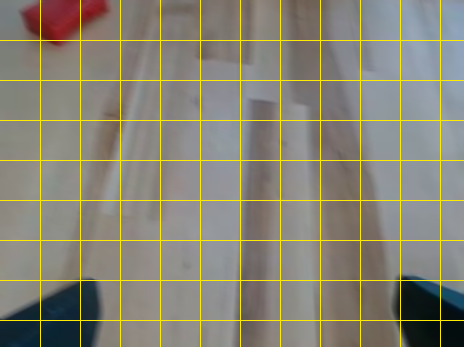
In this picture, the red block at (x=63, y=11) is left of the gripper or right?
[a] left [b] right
a
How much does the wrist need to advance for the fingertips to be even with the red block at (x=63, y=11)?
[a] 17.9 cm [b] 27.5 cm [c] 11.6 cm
b
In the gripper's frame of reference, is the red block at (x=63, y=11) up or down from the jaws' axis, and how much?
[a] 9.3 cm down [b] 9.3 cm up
b
